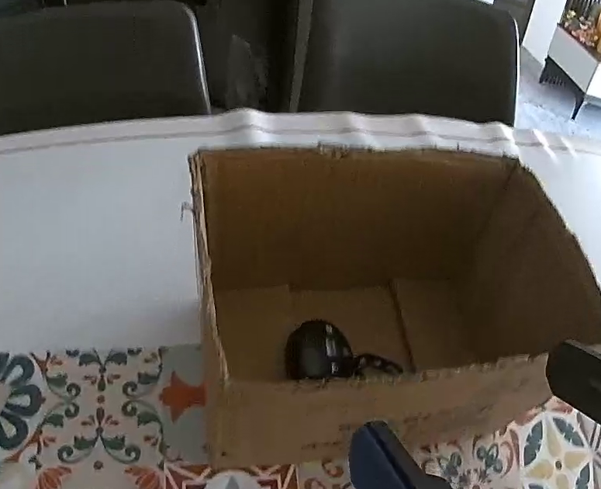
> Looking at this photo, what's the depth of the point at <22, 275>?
~368 millimeters
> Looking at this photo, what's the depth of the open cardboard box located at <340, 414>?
~219 millimeters
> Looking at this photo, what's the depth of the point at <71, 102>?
~531 millimeters
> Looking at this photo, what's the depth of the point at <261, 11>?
~1463 millimeters
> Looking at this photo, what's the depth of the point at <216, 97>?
~1708 millimeters
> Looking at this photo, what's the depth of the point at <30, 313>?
~346 millimeters
